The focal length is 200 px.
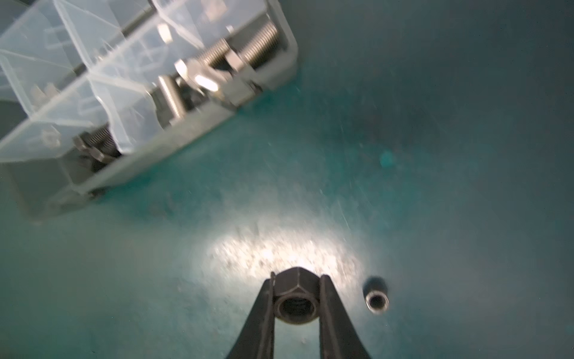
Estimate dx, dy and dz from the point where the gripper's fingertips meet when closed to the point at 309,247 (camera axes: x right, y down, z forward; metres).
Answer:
(0.014, 0.020, 0.111)

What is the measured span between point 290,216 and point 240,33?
0.168 meters

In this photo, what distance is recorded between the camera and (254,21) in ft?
0.598

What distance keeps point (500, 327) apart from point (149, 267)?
36.7 cm

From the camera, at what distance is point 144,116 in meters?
0.189

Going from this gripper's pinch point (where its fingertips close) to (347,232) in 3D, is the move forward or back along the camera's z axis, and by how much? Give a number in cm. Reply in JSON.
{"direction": "forward", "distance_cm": 10.4}

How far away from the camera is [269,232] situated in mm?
211

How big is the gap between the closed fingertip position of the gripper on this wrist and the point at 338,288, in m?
0.133

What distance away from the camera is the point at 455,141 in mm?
176

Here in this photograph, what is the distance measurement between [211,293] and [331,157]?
0.641 feet

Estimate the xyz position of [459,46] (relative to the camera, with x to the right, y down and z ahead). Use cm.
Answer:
(13.6, -10.0, 16.9)

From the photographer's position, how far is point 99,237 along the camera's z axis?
24.6 cm

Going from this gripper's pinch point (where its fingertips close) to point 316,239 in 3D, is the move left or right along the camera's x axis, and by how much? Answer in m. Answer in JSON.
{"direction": "right", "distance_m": 0.022}

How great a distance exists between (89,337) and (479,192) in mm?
477

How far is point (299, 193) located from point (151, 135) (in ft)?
0.491

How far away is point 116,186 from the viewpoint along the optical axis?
230mm

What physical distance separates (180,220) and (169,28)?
6.78 inches

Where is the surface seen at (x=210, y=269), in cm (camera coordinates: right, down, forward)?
(-9.6, 10.1, 22.6)

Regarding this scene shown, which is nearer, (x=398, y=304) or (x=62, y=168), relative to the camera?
(x=398, y=304)

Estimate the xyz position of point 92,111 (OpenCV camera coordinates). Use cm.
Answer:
(-19.2, -5.5, 19.0)

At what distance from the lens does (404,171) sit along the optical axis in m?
0.185

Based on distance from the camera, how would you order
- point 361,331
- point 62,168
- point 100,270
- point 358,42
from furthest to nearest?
point 100,270 > point 62,168 > point 361,331 > point 358,42

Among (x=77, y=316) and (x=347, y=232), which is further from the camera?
(x=77, y=316)

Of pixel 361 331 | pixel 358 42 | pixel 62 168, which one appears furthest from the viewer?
pixel 62 168

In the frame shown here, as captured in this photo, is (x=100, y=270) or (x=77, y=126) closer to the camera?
(x=77, y=126)

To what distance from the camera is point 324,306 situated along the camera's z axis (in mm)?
71

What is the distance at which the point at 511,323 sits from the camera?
18.4 centimetres
